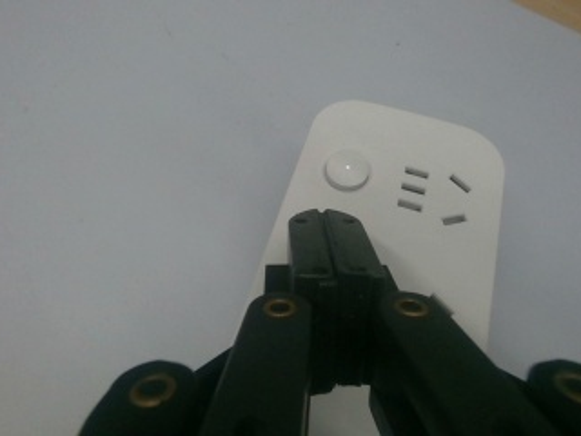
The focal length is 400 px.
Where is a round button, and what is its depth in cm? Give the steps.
Position in the image: (347, 168)
Opposite edges: (332, 156), (363, 187)
Apparent size = sqrt((363 - 332)**2 + (187 - 156)**2) = 44 px
Real size ~ 1.5 cm
Depth = focal length * real size / apparent size = 400 * 1.5 / 44 = 13.6 cm
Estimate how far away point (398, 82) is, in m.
0.193
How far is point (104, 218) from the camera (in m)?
0.160
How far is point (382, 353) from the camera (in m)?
0.064
